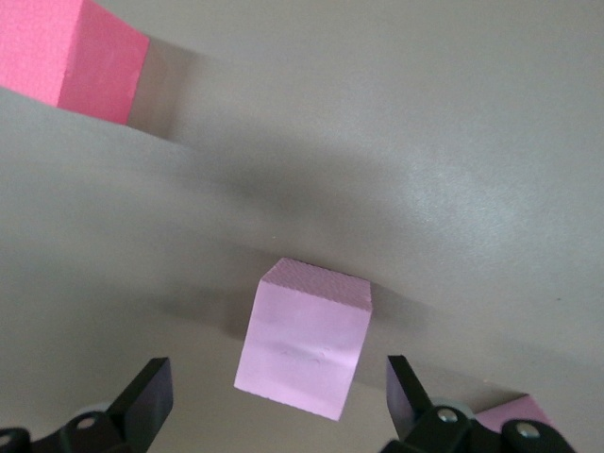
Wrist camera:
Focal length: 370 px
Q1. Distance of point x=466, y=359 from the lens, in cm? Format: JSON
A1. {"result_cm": 23.3}

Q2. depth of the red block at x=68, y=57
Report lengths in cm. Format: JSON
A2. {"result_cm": 19.1}

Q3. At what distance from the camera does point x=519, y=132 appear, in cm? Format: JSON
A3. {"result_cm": 21.5}

